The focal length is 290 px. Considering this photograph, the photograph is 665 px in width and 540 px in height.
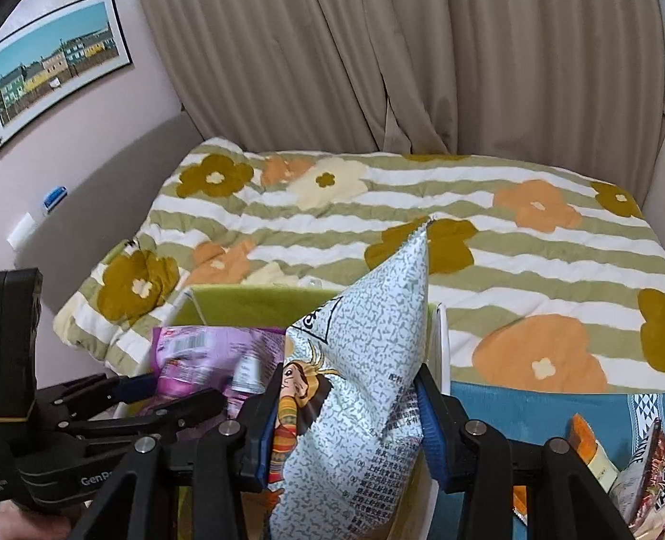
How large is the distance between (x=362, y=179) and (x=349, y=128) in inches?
14.91

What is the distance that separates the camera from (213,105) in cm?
116.3

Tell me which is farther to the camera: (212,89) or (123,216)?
(212,89)

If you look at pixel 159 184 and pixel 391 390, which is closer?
pixel 391 390

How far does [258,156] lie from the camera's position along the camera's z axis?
1.173 meters

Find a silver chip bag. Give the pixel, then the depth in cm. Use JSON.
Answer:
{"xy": [364, 392], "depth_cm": 9.2}

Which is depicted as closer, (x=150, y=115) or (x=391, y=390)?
(x=391, y=390)

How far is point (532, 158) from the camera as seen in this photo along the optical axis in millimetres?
931

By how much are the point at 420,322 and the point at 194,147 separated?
4.839 feet

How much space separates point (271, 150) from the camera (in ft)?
4.372

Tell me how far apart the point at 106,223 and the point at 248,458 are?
1.224m

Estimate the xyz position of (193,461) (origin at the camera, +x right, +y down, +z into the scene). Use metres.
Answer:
(-0.041, 0.053, 0.064)

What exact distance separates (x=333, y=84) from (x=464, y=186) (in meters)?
0.660

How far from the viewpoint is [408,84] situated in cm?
88.1

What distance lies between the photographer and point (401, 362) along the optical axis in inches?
3.61

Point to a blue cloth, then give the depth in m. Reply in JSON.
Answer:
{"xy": [517, 401], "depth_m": 0.234}

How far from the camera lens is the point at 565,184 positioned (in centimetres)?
73.7

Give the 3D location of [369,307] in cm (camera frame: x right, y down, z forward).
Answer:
(1.3, 1.3, 10.4)

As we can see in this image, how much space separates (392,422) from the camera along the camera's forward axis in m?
0.088
